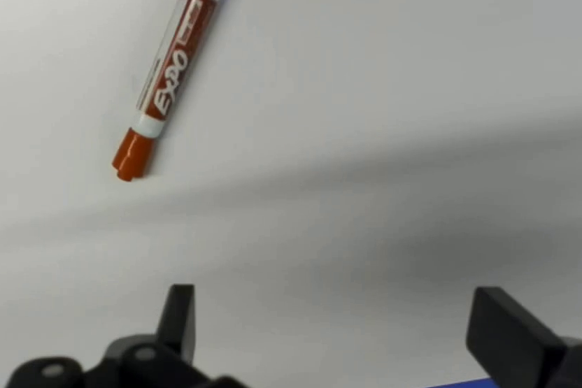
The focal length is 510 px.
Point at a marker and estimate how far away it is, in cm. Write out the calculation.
Position in the image: (164, 87)
Edge pixels: (147, 75), (182, 90)
Size in pixels = sqrt((182 - 147)**2 + (90 - 75)**2) = 38 px
Physical size ~ 1.9 cm
Depth = focal length * physical size / size in pixels = 510 * 1.9 / 38 = 25.5 cm
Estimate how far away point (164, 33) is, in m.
0.261
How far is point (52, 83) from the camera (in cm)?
27.4
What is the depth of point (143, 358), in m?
0.112
